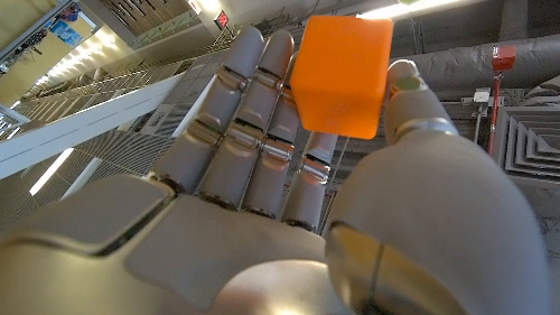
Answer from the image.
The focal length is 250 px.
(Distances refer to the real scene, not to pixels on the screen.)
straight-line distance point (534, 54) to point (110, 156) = 5.7 metres
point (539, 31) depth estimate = 2.5 metres
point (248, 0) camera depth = 4.7 metres
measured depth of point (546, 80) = 1.8 metres
